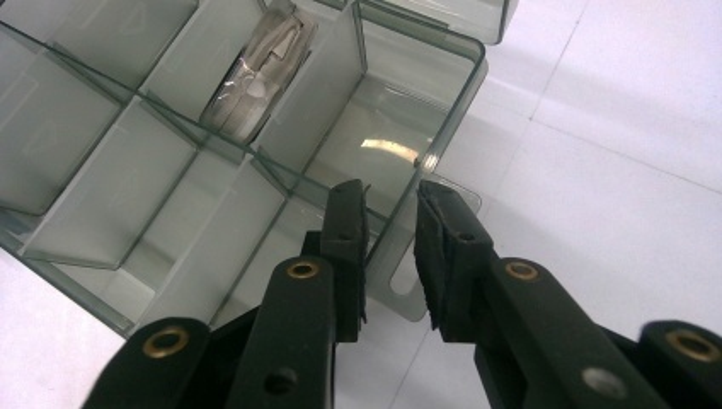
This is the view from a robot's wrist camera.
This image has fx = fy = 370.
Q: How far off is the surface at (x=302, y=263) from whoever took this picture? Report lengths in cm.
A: Approx. 7.2 cm.
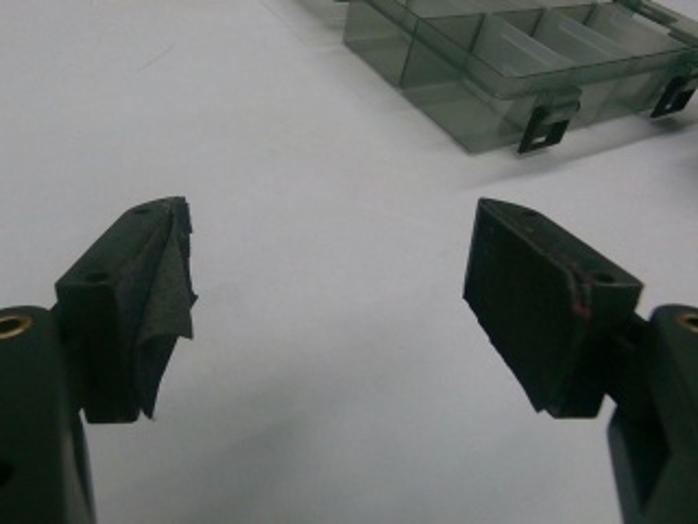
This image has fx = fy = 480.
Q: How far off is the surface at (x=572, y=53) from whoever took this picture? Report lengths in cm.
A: Approx. 27.9 cm.
